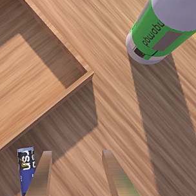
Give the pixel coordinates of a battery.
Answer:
(26, 167)

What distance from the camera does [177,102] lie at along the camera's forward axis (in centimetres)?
27.0

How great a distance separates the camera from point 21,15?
260 millimetres

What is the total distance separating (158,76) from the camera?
0.894 feet

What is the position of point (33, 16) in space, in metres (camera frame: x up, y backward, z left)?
(0.105, -0.257, 0.083)

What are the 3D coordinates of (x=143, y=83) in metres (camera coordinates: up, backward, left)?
(0.019, -0.269, -0.055)

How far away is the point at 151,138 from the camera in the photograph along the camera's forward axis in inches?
10.17

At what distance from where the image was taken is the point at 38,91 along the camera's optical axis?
24.7cm

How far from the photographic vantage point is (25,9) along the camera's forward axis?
262mm

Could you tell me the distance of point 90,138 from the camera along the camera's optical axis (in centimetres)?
24.9

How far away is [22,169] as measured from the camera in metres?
0.216
